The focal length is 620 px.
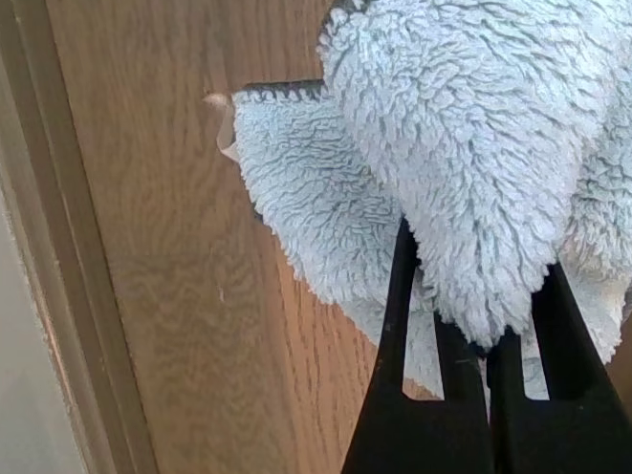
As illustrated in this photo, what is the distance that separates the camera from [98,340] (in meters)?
0.551

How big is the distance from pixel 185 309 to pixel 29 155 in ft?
0.570

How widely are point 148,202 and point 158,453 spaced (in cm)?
27.4

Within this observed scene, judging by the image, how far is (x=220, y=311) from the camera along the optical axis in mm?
554

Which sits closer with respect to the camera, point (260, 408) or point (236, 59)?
point (236, 59)

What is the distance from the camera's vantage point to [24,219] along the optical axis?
1.545 feet

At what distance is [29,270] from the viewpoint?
0.483 metres

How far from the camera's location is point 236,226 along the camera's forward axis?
0.514 meters

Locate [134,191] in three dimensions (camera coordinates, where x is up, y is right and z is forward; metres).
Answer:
(0.035, -0.139, 0.515)

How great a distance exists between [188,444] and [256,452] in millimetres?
67

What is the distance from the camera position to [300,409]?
0.589m

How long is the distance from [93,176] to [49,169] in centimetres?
3.6

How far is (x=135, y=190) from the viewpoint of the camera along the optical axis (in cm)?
51.4

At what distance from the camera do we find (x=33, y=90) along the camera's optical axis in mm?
463

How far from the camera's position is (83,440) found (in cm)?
55.5

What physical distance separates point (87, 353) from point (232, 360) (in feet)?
0.386

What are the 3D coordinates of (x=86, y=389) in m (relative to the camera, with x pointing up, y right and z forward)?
(-0.126, -0.186, 0.546)

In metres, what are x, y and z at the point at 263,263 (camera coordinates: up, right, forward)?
(-0.022, -0.041, 0.526)

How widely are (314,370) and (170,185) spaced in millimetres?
203
